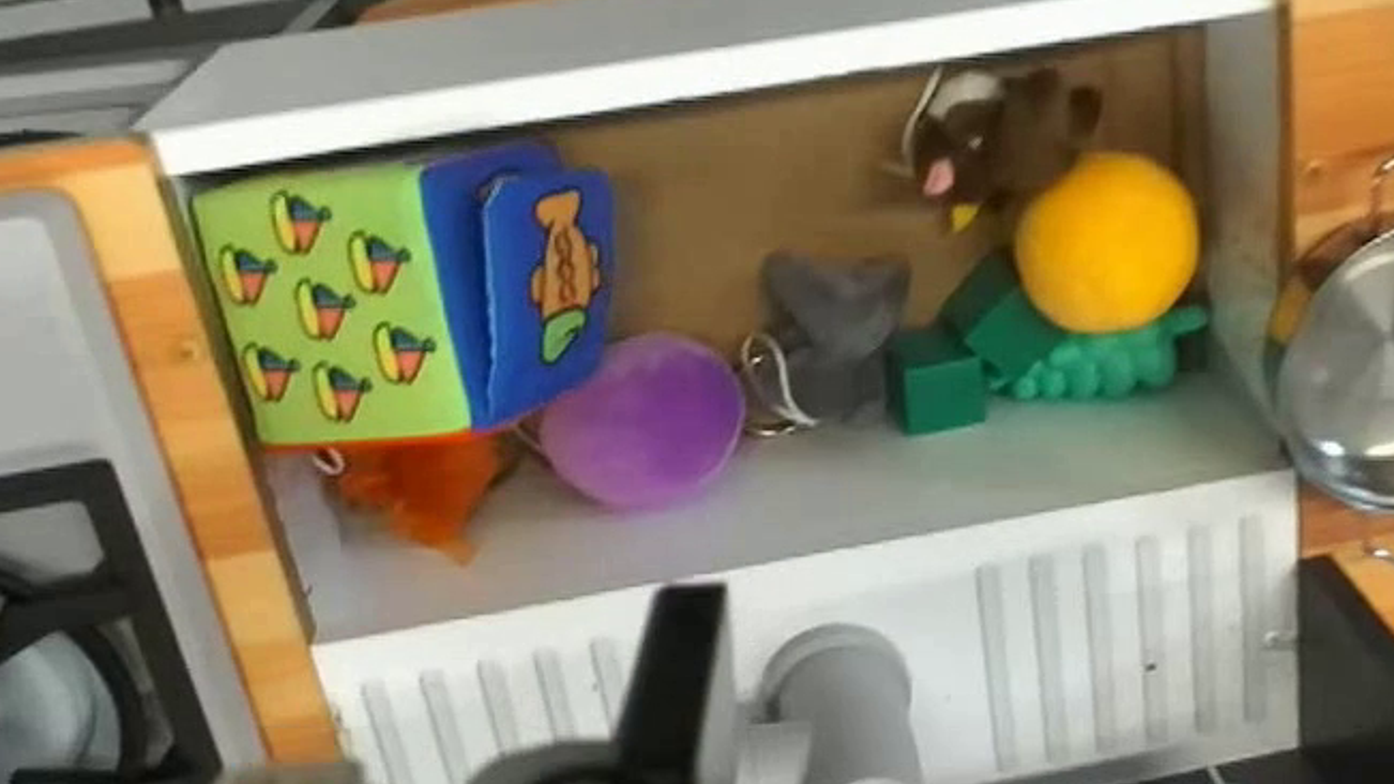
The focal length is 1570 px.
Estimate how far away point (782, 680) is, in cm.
50.8
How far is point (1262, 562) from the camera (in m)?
0.531
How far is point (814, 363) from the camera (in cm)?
55.1
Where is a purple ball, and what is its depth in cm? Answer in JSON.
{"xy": [643, 425], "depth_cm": 53.0}
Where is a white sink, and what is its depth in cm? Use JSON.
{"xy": [1131, 630], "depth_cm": 53.3}
